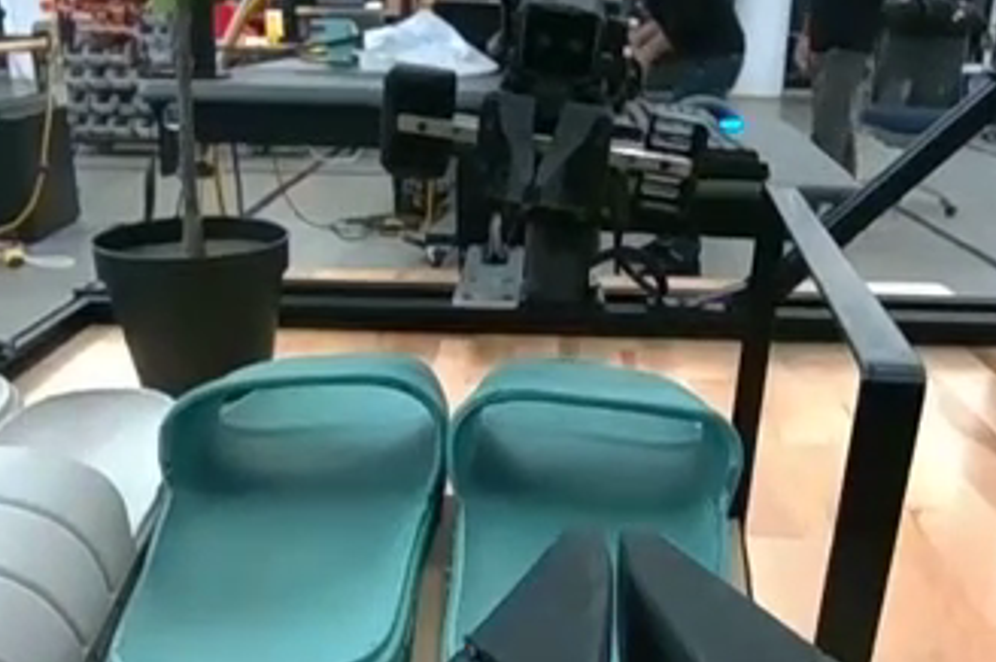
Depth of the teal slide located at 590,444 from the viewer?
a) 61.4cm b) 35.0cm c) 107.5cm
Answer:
b)
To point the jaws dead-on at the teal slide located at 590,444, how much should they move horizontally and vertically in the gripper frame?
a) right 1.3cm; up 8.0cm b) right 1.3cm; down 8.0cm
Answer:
b)
